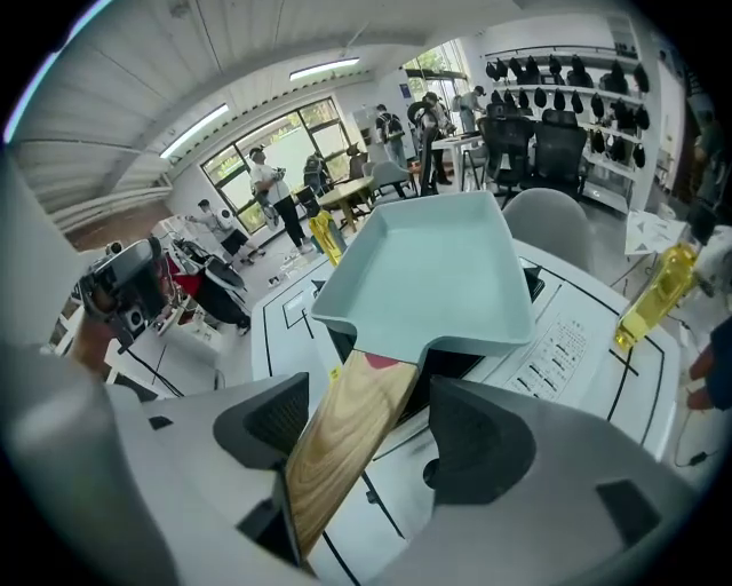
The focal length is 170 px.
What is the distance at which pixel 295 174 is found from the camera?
3.596 m

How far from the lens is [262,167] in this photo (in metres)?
1.905

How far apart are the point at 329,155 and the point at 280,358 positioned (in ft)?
16.353

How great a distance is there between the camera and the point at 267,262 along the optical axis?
306.3cm

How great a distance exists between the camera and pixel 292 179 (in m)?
3.616

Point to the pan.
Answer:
[430,269]

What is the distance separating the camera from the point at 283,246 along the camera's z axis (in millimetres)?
3289

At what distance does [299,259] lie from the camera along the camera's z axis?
254.0 cm

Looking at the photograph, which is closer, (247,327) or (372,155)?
(247,327)

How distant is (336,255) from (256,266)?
3613 mm

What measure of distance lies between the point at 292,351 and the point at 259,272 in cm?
321.0

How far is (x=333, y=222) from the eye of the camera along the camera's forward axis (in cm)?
36.3

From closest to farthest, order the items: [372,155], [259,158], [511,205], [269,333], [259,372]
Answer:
[259,372] → [269,333] → [511,205] → [259,158] → [372,155]

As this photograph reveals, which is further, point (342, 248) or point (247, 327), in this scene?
point (247, 327)

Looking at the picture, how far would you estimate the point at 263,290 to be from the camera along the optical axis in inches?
93.43

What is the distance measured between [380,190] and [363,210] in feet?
2.563

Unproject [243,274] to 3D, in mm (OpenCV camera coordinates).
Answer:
(-2718, -396, 3313)

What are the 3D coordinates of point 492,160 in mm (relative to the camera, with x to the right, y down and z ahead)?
(1279, -1342, 1278)
